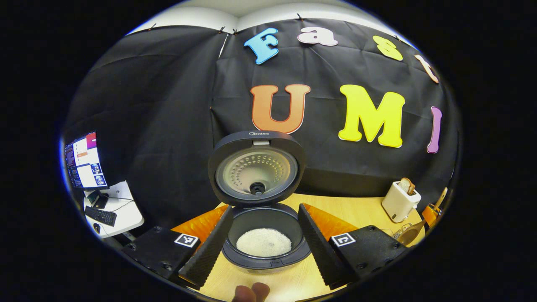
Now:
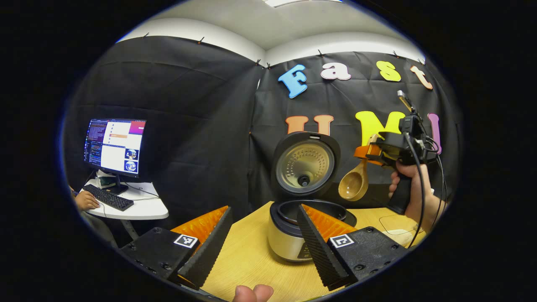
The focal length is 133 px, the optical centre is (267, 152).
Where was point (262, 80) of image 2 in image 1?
[225, 47]
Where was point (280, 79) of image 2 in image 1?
[246, 43]
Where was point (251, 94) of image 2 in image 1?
[212, 64]
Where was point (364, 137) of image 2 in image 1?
[349, 116]
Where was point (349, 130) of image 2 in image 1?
[329, 105]
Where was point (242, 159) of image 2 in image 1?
[206, 139]
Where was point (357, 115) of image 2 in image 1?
[342, 88]
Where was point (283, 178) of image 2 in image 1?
[230, 185]
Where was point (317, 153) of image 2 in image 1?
[271, 160]
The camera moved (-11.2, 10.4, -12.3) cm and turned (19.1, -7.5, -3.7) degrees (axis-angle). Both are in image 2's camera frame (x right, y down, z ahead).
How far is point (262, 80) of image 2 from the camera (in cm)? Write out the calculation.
Match in image 1: (225, 47)
Lens distortion: too large to triangulate
Estimated depth ~ 110.1 cm
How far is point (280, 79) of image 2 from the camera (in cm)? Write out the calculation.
Match in image 1: (246, 43)
Lens distortion: too large to triangulate
Estimated depth ~ 101.2 cm
